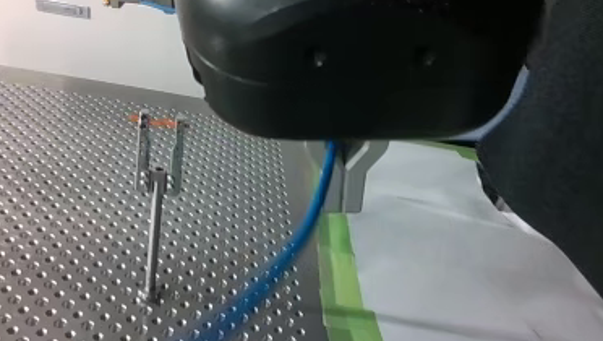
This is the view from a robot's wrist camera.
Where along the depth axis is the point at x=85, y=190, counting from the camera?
533mm, roughly.
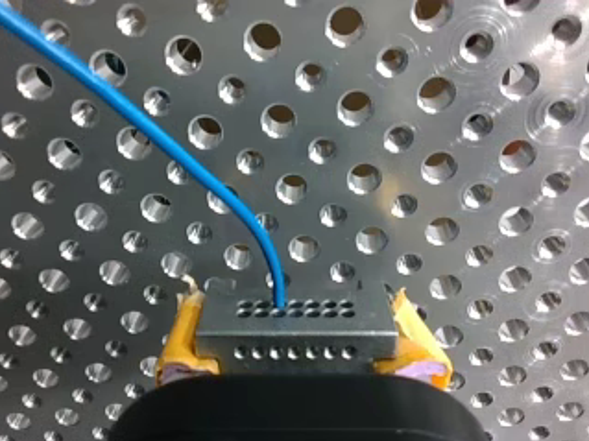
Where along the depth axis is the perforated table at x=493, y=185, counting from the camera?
153mm, roughly.
